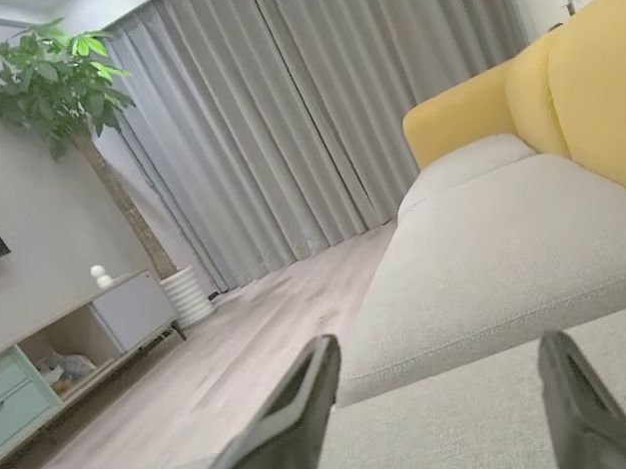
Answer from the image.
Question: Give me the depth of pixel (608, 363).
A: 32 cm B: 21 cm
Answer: A

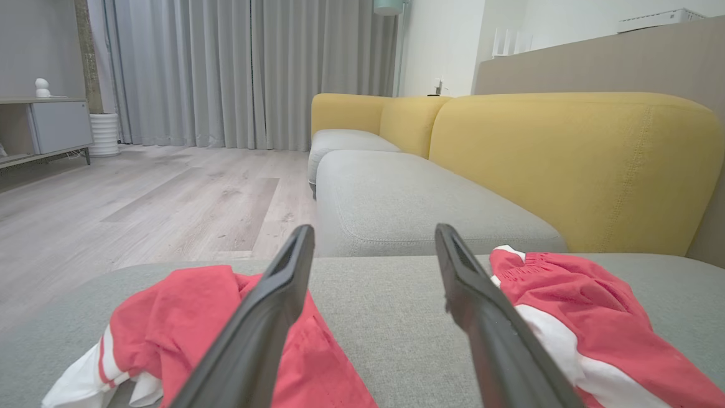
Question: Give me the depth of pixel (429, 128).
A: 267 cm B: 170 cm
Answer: B

